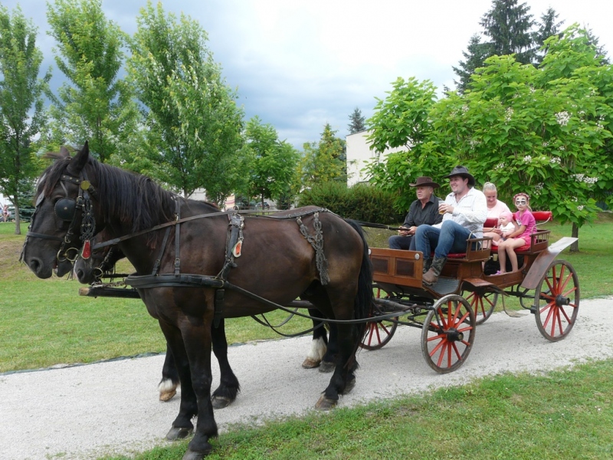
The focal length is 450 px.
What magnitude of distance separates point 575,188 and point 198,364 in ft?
39.3

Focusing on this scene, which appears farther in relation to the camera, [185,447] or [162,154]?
[162,154]

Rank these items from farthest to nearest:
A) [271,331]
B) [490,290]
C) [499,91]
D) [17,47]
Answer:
[17,47]
[499,91]
[271,331]
[490,290]

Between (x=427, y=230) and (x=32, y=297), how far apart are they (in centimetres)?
918

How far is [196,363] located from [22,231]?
21374 mm

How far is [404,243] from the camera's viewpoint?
5.93 meters

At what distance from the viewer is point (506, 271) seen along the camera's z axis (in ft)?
20.6

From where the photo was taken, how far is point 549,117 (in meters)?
10.8

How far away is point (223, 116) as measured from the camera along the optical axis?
12.9m

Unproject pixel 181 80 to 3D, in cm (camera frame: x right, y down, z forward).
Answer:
(-341, -409, 1241)

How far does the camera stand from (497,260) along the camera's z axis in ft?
21.0

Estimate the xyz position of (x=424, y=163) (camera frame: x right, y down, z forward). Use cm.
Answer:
(324, -182, 1241)

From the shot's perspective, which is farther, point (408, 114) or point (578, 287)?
point (408, 114)

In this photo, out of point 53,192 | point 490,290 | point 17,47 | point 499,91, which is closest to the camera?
point 53,192

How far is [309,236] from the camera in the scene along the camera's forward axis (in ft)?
13.2

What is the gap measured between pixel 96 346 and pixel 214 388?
2378 mm

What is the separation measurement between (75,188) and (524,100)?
35.3ft

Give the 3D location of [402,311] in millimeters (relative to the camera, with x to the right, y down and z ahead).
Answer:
(1021, 867, 4809)

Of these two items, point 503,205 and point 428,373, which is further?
point 503,205

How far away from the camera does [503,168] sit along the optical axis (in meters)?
11.3

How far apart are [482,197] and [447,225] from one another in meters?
0.84

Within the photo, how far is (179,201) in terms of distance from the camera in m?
3.66

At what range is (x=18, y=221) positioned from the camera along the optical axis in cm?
1811
